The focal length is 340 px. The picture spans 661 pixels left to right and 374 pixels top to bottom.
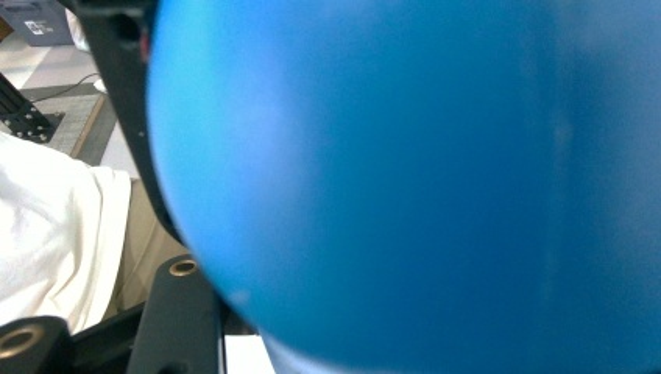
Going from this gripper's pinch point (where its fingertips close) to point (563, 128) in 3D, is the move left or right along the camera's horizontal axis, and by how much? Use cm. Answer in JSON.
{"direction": "right", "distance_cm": 2.5}

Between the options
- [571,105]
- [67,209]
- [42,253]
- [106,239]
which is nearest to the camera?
[571,105]

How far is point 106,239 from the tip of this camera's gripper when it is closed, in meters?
0.40

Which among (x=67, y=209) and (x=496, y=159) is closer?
(x=496, y=159)

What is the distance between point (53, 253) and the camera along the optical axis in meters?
0.33

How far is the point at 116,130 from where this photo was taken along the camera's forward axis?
132.4 cm

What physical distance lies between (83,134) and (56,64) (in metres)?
0.60

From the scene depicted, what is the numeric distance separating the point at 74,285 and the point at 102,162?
3.455ft

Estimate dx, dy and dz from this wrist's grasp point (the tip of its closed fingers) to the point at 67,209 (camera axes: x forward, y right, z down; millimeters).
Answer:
(259, -298, 19)

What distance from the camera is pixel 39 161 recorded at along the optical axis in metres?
0.37

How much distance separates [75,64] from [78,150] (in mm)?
623

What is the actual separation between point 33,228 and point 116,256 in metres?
0.09

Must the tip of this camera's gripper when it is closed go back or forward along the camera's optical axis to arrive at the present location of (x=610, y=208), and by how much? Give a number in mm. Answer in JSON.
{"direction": "back", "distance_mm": 61}

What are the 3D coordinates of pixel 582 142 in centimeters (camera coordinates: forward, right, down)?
(5.0, 3.7, -0.7)

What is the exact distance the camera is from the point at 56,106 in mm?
1390

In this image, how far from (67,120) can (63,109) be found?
0.299 ft

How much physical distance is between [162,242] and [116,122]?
1.18 metres

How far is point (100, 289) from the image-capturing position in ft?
1.22

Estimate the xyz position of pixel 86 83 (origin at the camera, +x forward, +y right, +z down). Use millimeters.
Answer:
(1489, -1077, -458)

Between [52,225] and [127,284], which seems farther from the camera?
[127,284]

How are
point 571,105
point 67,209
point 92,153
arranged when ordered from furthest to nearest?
point 92,153
point 67,209
point 571,105

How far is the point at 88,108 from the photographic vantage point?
1381 millimetres

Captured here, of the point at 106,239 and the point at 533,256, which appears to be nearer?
the point at 533,256

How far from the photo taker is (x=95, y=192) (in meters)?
0.42

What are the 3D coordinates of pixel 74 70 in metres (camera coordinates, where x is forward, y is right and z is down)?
(1.559, -1.185, -0.537)

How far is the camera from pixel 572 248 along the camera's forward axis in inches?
2.09

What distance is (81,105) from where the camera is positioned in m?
1.40
